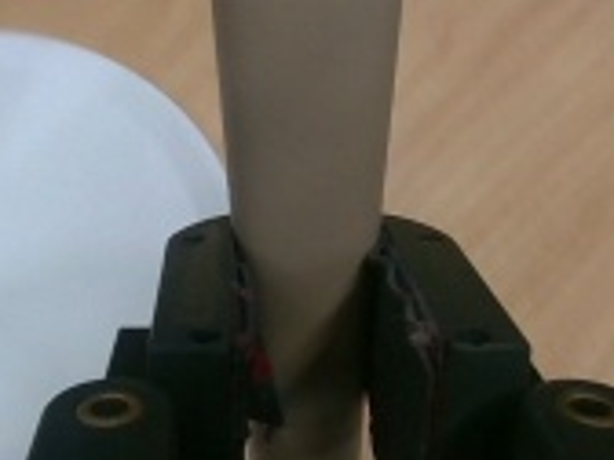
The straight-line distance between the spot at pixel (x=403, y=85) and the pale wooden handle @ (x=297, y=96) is 20.4 cm.
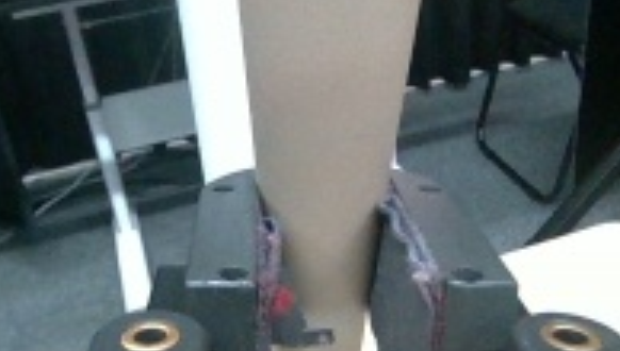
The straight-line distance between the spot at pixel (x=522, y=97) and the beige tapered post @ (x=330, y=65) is 225.2 cm.
